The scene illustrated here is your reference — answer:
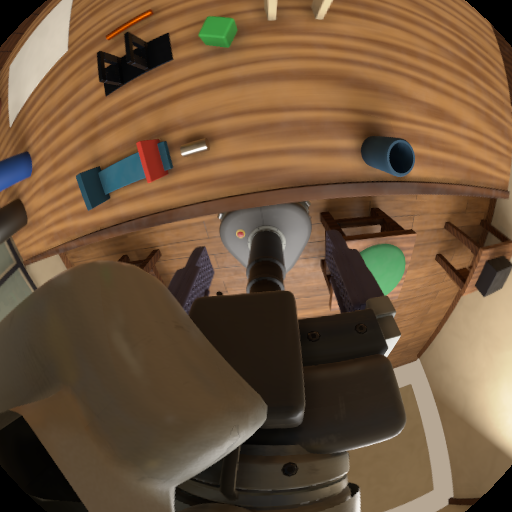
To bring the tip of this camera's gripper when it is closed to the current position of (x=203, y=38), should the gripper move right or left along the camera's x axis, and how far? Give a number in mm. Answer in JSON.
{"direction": "left", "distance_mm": 97}

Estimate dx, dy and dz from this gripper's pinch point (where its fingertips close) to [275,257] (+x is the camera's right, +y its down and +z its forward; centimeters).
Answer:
(6.9, 0.8, 62.5)

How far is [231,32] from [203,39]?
0.049 m

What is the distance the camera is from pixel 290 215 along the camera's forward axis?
943 mm

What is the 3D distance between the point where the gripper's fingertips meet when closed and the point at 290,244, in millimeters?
891

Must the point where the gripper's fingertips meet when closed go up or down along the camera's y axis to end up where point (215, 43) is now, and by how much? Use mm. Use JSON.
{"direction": "up", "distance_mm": 370}

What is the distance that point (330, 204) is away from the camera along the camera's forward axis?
1.152 metres

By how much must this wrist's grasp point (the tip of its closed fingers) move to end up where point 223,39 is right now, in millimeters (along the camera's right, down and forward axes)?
(-61, -351, 24)

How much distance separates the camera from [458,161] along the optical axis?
0.271 m

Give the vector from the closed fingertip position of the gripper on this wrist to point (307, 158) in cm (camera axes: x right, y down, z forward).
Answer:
(8.8, -18.0, 17.6)

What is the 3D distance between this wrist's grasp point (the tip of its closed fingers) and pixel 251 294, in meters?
0.103

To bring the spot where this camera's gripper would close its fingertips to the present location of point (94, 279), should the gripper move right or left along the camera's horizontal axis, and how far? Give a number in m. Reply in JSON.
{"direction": "left", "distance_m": 0.033}

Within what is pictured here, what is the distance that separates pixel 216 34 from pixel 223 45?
0.037 m

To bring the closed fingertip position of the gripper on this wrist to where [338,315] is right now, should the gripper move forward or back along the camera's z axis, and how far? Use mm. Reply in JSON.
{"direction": "back", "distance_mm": 90}

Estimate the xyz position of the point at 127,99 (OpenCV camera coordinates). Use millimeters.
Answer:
(-270, -329, 263)

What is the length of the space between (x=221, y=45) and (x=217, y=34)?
38 millimetres

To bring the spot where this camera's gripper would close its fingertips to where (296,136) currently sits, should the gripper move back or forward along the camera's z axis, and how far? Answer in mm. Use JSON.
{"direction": "forward", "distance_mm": 155}

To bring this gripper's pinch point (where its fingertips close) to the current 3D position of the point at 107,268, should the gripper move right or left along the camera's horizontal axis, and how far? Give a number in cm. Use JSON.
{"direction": "left", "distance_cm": 3.3}

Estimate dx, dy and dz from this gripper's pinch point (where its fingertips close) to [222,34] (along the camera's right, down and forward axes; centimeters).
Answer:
(-6.2, -35.3, 1.4)

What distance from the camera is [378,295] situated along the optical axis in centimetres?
8.2
